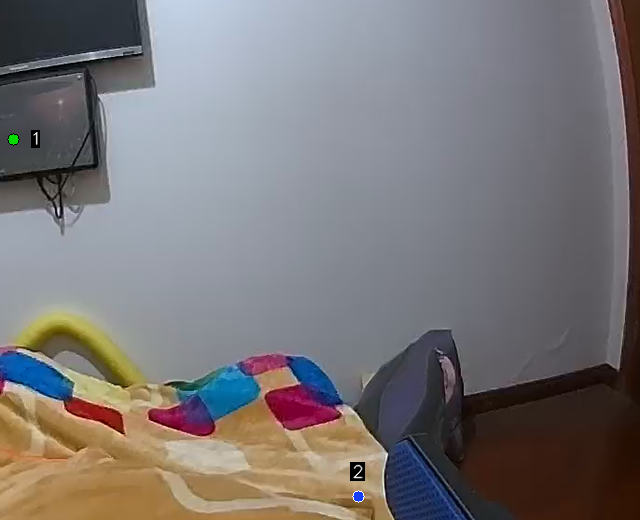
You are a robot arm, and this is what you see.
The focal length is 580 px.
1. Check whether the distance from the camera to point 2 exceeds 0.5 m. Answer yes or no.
Yes.
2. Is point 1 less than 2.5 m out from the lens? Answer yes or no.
Yes.
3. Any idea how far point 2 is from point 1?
Roughly 1.32 m.
